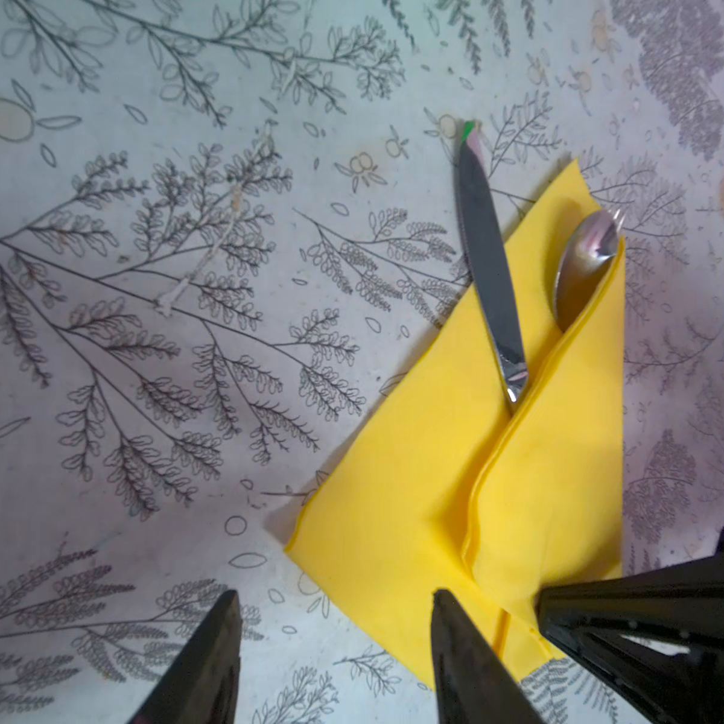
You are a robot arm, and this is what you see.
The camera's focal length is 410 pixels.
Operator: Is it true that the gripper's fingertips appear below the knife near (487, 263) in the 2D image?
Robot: yep
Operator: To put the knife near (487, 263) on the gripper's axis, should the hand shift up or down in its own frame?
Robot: up
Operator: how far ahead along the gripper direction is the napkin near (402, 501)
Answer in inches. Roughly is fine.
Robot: 2
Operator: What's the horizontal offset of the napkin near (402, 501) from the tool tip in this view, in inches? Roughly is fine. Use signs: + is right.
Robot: +1
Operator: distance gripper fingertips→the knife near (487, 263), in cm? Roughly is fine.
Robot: 13
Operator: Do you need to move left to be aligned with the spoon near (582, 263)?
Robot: nope
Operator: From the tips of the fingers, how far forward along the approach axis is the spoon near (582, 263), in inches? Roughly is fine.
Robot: 4
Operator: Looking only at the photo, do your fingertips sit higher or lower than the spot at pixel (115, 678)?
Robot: higher
